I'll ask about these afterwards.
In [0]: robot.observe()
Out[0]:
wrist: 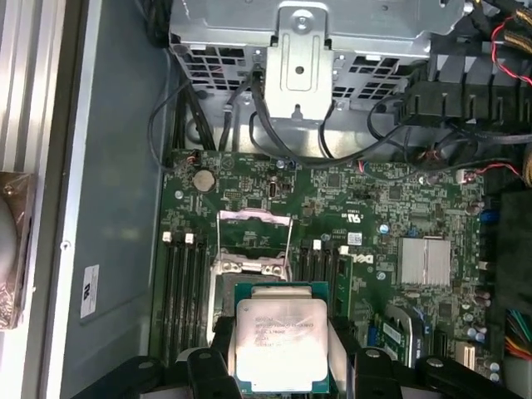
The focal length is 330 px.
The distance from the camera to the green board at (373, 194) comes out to 31.2 cm.
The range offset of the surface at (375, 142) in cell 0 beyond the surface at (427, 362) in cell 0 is 19.4 cm.
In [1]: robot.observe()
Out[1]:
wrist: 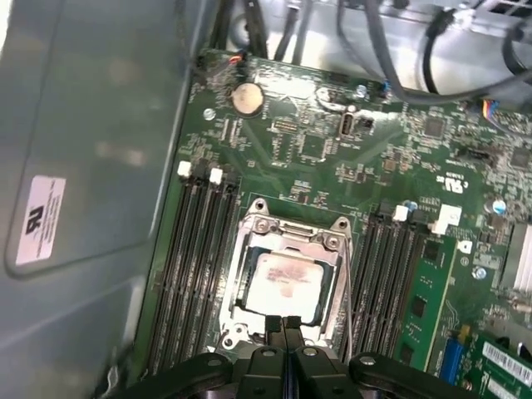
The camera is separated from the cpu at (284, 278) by 20.9 cm.
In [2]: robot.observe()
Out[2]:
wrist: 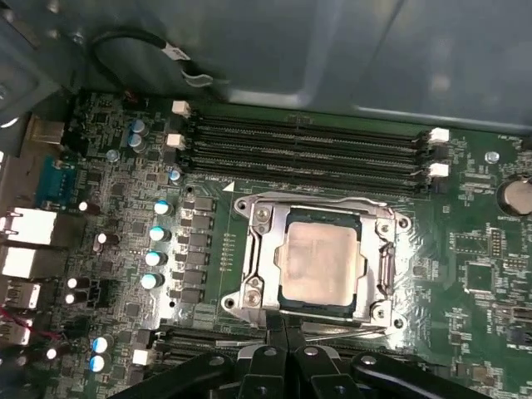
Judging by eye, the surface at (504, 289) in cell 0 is 27.3 cm from the camera.
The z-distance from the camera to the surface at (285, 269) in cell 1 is 21.0 cm.
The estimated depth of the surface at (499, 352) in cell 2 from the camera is 17.9 cm.
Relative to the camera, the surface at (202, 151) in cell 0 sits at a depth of 31.7 cm.
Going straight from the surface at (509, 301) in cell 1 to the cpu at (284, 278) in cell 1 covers 14.5 cm.
